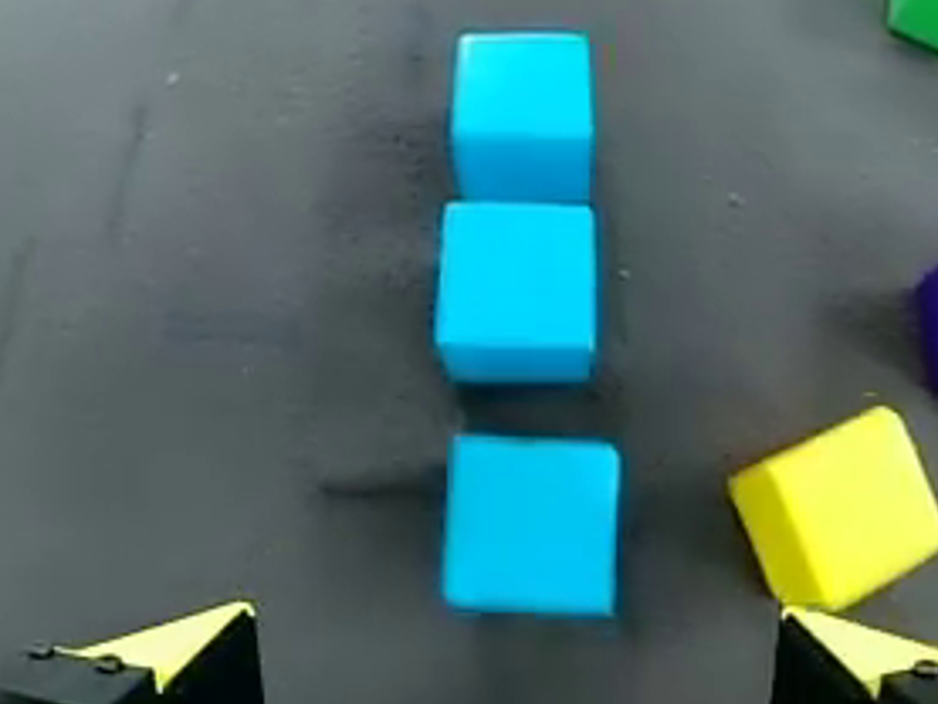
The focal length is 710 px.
If this photo is mirrored horizontally, which side of the blue cube at x=529, y=519 will the yellow cube at x=838, y=509 be on, right or left? left
Sweeping your eyes across the image from left to right, which do you reach first, the blue cube at x=529, y=519 or the yellow cube at x=838, y=509? the blue cube
